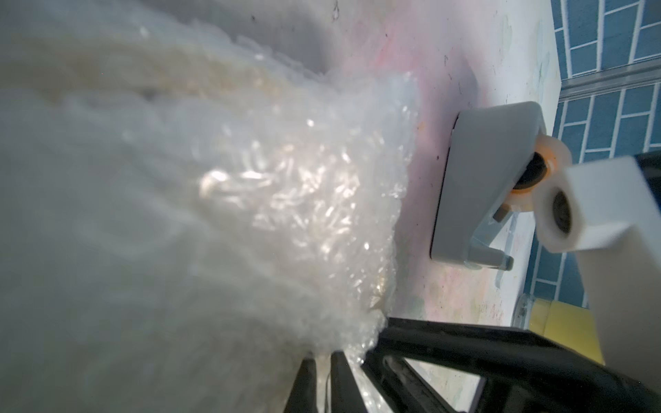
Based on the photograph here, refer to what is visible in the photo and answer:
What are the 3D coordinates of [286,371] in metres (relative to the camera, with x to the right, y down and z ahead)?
(-0.016, 0.058, 0.091)

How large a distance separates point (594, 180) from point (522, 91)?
31.0 cm

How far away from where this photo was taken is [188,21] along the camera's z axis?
0.202ft

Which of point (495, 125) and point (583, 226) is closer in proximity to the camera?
point (583, 226)

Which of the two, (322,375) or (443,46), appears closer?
(322,375)

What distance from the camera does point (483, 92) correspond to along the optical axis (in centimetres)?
20.9

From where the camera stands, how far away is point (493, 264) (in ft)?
0.524

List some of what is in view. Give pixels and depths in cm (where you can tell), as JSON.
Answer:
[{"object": "tape dispenser", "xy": [494, 171], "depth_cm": 15.8}, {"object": "bubble wrap", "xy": [285, 186]}]

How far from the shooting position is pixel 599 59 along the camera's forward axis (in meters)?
0.450

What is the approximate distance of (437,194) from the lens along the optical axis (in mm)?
174

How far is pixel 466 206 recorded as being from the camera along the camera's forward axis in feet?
0.545

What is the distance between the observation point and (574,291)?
49.8 centimetres

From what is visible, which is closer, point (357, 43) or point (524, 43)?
point (357, 43)

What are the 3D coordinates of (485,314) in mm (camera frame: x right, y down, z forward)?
(212, 126, 307)

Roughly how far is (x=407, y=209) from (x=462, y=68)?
0.117 m

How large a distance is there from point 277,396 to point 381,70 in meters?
0.144

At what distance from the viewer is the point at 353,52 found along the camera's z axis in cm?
10.3

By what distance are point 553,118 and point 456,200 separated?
1.739ft
